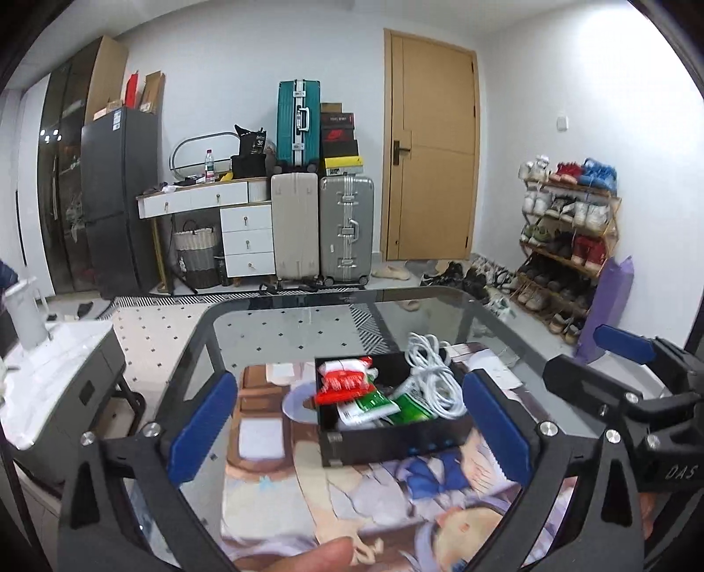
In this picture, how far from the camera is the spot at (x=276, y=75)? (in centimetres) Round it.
157
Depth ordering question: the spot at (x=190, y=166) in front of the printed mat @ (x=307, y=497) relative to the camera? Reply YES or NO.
NO
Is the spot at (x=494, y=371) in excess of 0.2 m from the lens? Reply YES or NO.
YES
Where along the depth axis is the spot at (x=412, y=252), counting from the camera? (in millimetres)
2408
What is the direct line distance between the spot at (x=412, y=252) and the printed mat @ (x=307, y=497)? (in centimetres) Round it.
235
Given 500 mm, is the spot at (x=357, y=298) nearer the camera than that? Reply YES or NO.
NO
